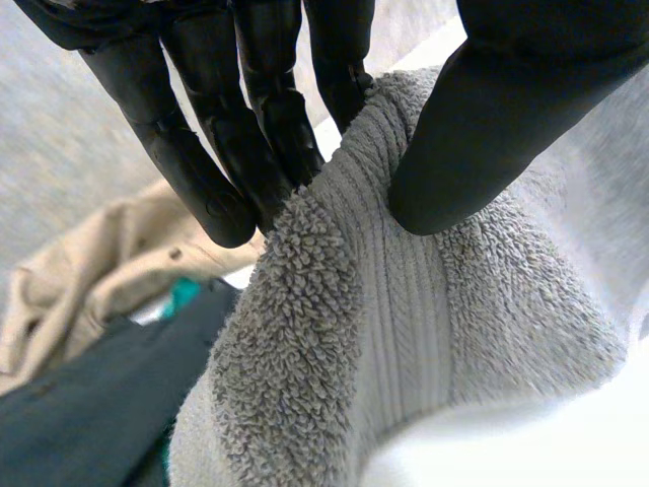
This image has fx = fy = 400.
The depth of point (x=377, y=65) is 83 centimeters.
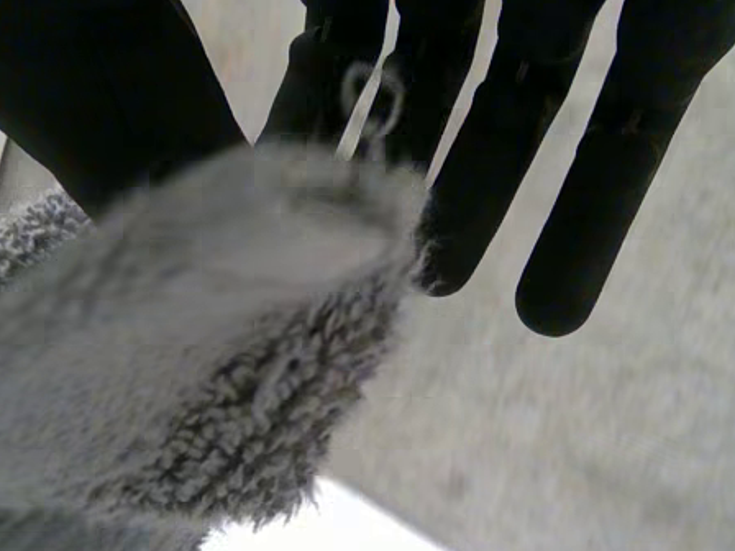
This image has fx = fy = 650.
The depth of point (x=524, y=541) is 66 centimeters.
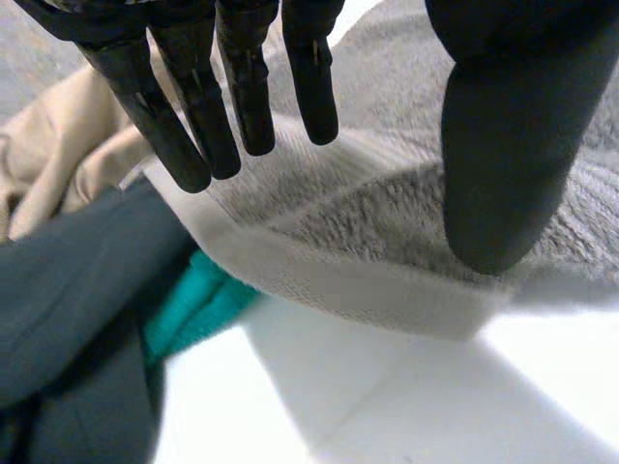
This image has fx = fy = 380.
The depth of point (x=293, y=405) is 16 centimeters.
